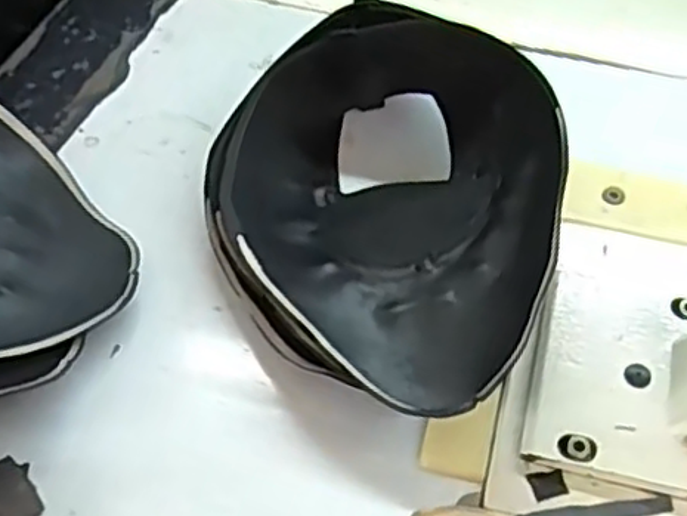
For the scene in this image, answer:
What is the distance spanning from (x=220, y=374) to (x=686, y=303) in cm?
22.8

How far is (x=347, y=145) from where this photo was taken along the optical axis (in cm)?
52.7

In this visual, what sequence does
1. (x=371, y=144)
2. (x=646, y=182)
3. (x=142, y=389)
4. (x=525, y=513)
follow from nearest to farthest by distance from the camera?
1. (x=525, y=513)
2. (x=142, y=389)
3. (x=646, y=182)
4. (x=371, y=144)

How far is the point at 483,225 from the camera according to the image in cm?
41.3

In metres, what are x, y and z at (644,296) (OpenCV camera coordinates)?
(0.148, 0.019, 0.415)

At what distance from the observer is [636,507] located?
36.7 cm

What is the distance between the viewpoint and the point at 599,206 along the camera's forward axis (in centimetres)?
45.9

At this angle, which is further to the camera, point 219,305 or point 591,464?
point 219,305

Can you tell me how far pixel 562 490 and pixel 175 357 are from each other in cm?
19.2

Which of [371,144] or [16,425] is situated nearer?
[16,425]

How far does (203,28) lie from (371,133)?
0.157 m

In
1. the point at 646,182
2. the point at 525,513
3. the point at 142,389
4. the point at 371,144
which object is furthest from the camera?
the point at 371,144

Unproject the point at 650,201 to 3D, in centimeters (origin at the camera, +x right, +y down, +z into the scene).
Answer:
(16.8, -3.1, 46.1)

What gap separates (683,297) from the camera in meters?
0.415

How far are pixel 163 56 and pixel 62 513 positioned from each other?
0.328 metres

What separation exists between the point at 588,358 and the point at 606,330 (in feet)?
0.061

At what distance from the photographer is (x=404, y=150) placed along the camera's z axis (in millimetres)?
529

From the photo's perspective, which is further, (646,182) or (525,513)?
(646,182)

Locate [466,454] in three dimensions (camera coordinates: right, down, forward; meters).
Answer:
(0.056, 0.090, 0.385)

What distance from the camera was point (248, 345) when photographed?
1.398 feet

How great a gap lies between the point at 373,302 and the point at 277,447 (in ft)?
0.263

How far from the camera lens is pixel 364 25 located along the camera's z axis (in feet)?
1.537

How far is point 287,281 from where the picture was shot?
409 mm
